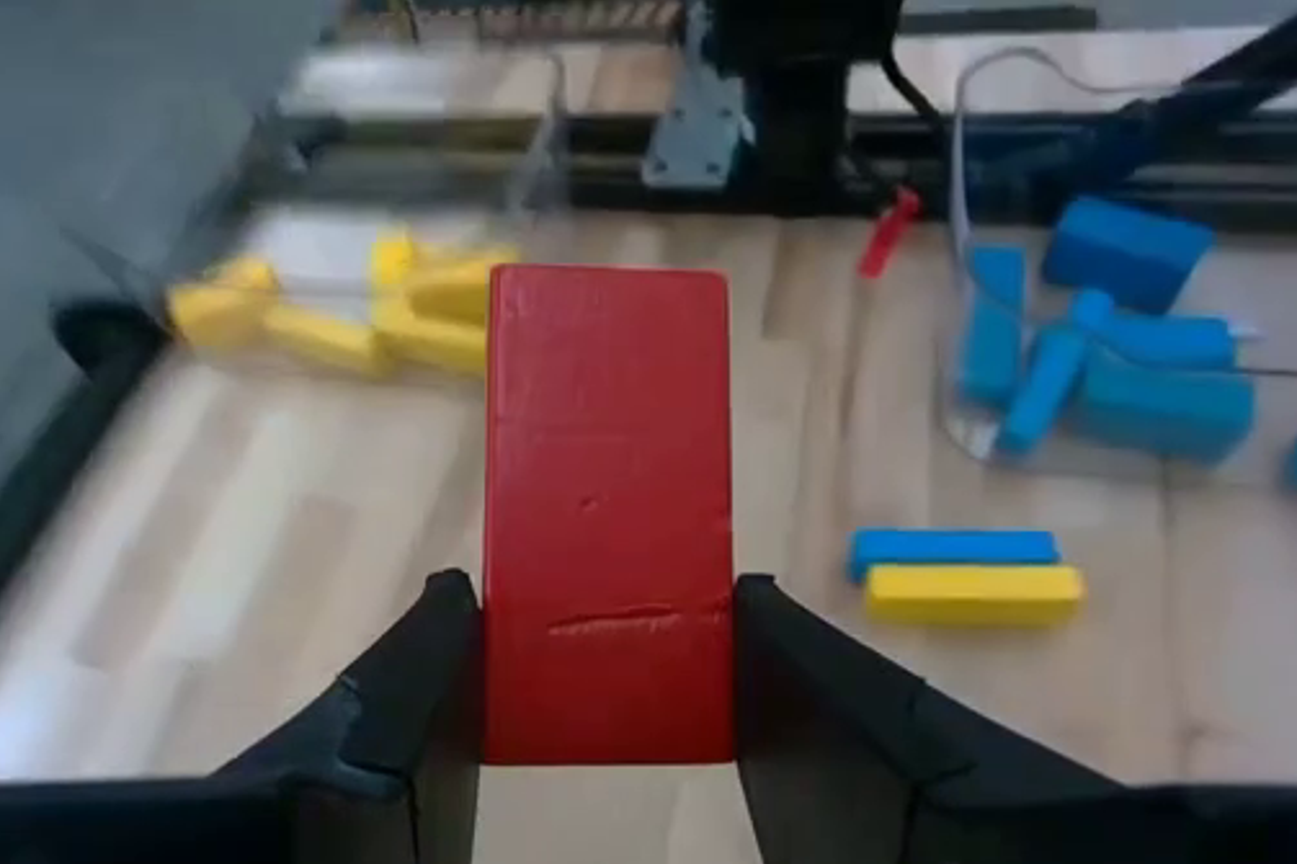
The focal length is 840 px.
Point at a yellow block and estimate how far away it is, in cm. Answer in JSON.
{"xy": [947, 597], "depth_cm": 32.4}
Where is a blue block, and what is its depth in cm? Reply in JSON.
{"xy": [1125, 251], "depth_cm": 38.9}
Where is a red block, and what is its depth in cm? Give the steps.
Pixel: (609, 429)
Opposite edges: (609, 269), (609, 762)
Size in the image = 762 - 269 = 493 px
Physical size ≈ 5.8 cm
Distance = focal length · physical size / size in the image = 840 · 5.8 / 493 = 9.9 cm
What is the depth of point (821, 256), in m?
0.468
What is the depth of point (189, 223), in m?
0.550
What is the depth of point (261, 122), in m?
0.618
